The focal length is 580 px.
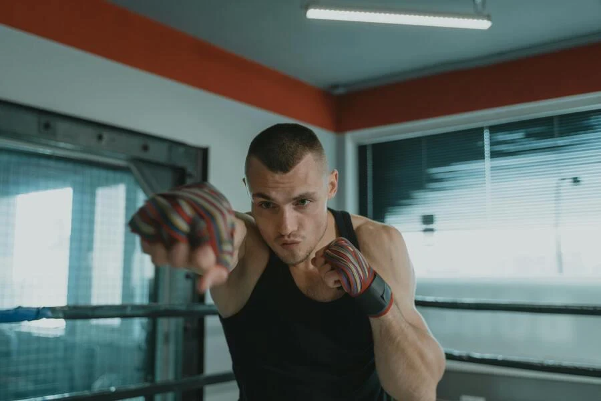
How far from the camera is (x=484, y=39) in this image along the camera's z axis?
3840mm

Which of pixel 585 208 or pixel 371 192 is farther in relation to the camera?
pixel 371 192

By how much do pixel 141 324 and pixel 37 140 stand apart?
1147 millimetres

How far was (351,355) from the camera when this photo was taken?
1.57 meters

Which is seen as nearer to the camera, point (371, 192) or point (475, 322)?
point (475, 322)

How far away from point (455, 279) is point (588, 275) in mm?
908

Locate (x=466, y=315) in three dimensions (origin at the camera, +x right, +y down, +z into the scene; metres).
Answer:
(1.20, 0.83, 4.18)

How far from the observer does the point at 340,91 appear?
4.87 m

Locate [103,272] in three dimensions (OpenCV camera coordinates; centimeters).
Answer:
(-103, 38, 303)

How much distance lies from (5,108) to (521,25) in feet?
9.74

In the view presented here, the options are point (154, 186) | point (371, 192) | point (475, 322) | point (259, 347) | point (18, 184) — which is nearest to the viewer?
point (259, 347)

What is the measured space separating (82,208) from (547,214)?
297 cm

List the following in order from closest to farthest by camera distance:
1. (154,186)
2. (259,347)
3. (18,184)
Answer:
1. (259,347)
2. (18,184)
3. (154,186)

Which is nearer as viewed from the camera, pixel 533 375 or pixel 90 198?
pixel 90 198

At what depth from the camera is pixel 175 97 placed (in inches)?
142

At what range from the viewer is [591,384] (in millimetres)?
3514

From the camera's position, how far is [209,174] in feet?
12.3

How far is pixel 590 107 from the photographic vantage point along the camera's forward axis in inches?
153

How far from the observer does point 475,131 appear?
4.41m

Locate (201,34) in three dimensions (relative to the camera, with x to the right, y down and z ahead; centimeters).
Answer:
(-64, -107, 374)

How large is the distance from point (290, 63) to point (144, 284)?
6.45 ft

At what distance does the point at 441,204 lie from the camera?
445 centimetres

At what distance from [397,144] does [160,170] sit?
85.2 inches
